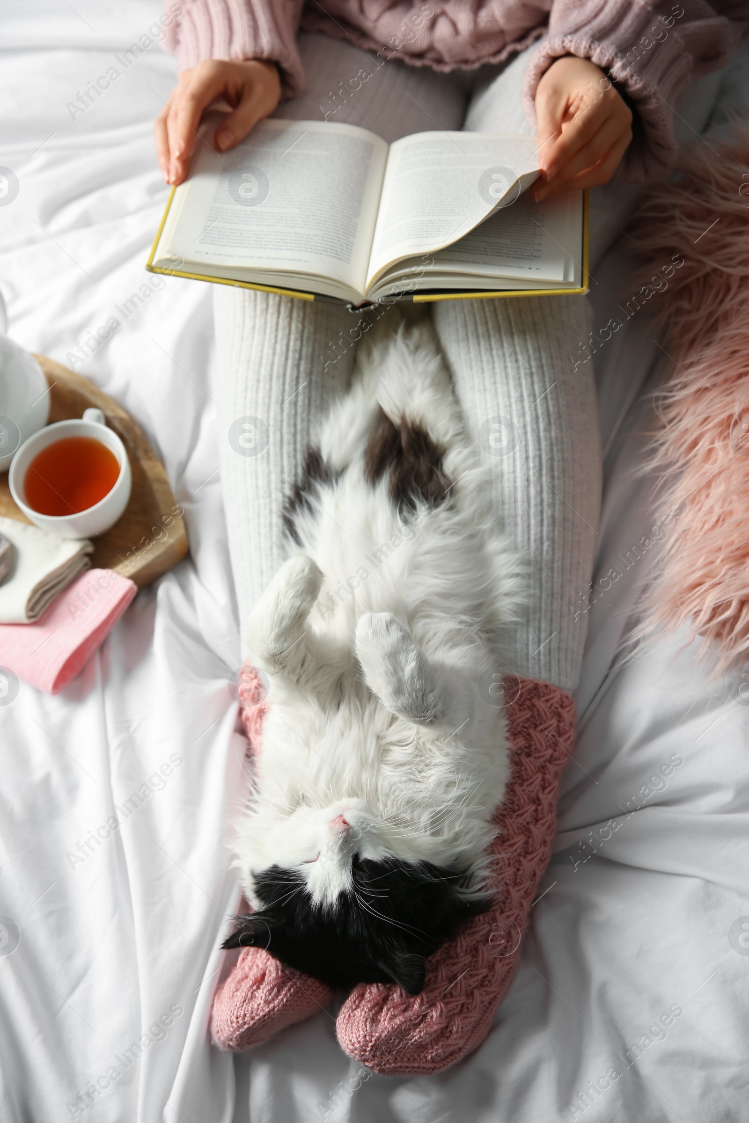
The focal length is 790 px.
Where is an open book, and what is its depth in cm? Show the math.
Position in the image: (372, 216)
Edges: (166, 209), (584, 226)
Span in the image = √((584 - 166)² + (226 - 209)²) = 418 px
Real span ≈ 29.4 cm
Depth = focal length · real span / span in the image = 790 · 29.4 / 418 = 55.6 cm
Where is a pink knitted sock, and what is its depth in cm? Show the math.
Position in the image: (484, 938)
Edges: (403, 1073), (572, 702)
Span in the image = √((572 - 403)² + (1073 - 702)²) = 408 px
Real span ≈ 25.9 cm
Depth = focal length · real span / span in the image = 790 · 25.9 / 408 = 50.1 cm
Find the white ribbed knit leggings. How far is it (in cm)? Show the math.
Position in the image: (475, 349)
Edges: (309, 35), (525, 673)
Span in the image = √((525 - 309)² + (673 - 35)²) = 674 px
Real span ≈ 52.3 cm
Depth = focal length · real span / span in the image = 790 · 52.3 / 674 = 61.3 cm
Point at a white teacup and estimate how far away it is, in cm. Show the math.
Position in the image: (91, 514)
Edges: (65, 421), (84, 537)
Span in the image = √((84 - 65)² + (537 - 421)²) = 118 px
Real span ≈ 9.1 cm
Depth = focal length · real span / span in the image = 790 · 9.1 / 118 = 60.9 cm
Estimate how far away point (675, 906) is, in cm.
52.9
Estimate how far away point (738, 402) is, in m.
0.578
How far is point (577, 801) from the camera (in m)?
0.582
